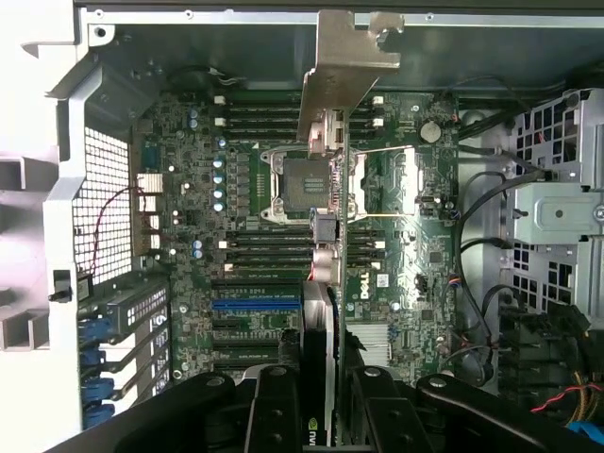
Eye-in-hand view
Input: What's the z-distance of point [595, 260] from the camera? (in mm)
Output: 294mm
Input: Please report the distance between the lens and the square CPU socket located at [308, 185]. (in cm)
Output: 36.1cm
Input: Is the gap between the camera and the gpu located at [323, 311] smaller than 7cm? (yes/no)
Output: no
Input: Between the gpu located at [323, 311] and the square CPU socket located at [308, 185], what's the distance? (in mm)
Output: 242mm
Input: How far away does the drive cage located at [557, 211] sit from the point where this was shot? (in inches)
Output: 11.3in
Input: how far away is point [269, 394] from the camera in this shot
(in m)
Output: 0.092m
